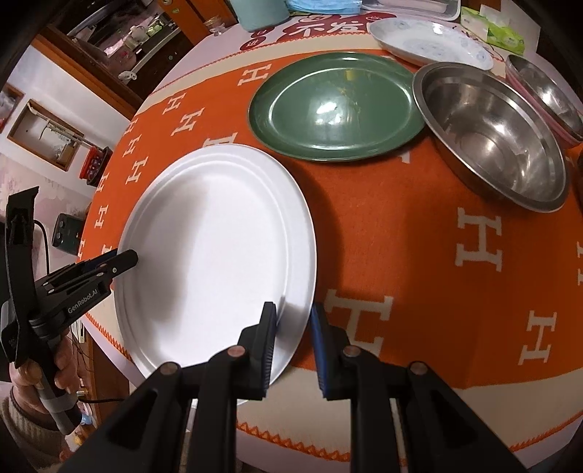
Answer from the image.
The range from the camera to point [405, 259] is 13.7 centimetres.
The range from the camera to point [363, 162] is 16.2 centimetres.
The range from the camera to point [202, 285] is 17.5 centimetres.
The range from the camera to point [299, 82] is 20.1 centimetres.
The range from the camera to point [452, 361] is 10.9 centimetres.
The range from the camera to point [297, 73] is 20.0 centimetres.
